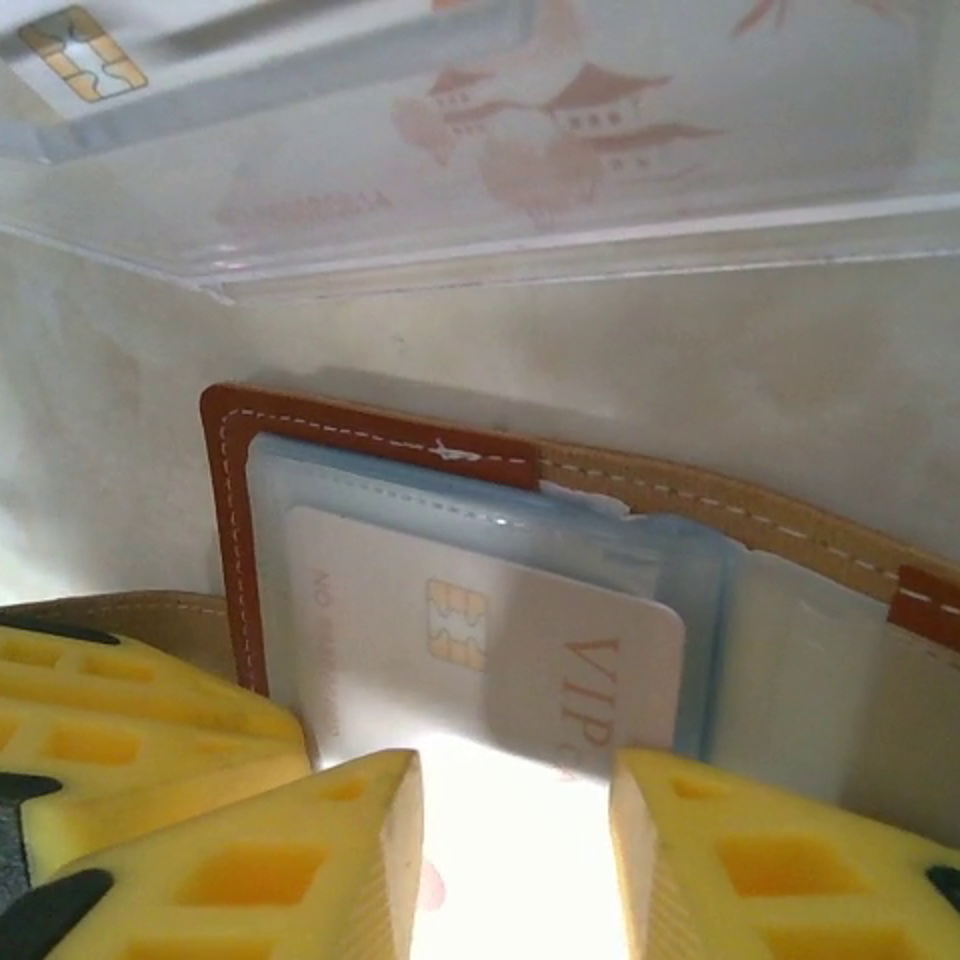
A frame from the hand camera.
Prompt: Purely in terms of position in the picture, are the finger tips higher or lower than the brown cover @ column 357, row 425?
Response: lower

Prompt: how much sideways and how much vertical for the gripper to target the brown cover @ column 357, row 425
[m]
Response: left by 0.022, then up by 0.034

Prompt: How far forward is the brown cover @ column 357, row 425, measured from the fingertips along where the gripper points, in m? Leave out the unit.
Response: 0.031

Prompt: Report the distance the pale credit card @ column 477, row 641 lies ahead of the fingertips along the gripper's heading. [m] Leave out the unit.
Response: 0.011

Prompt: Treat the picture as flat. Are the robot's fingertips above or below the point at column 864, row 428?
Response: below

